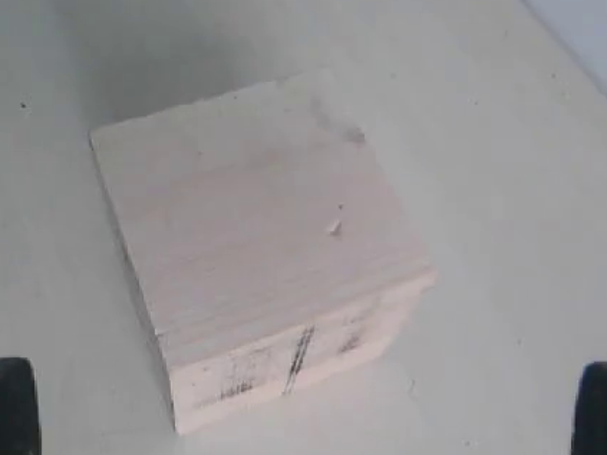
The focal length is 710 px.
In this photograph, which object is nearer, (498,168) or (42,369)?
(42,369)

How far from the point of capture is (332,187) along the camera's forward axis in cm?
21.2

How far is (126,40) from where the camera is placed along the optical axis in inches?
12.66

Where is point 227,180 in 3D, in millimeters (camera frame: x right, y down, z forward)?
(-23, -14, 209)

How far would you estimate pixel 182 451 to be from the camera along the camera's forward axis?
0.24 meters

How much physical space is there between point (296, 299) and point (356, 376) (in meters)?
0.08

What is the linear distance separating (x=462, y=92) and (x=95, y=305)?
18.9 cm

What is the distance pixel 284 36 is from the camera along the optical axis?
0.33 metres

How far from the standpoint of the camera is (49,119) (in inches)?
11.74

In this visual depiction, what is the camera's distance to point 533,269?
0.954ft

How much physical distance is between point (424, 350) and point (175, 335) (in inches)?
4.59

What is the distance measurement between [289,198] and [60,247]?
0.364 ft

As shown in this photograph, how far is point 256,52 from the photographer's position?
0.33 m

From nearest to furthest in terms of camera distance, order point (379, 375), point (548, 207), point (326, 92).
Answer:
point (326, 92) → point (379, 375) → point (548, 207)

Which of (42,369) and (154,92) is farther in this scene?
(154,92)

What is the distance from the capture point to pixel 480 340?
0.900ft

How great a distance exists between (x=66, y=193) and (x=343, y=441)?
0.14m

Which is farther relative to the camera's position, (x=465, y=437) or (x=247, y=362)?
(x=465, y=437)

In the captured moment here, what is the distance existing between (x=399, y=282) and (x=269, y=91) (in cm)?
7.4

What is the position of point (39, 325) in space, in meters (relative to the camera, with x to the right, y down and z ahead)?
(-0.096, 0.035, 0.258)

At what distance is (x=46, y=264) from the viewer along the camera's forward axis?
26.9 centimetres

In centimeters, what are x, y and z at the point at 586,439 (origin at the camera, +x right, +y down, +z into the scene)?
(4.6, 3.5, 11.7)

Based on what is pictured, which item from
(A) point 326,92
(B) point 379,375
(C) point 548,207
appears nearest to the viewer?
(A) point 326,92
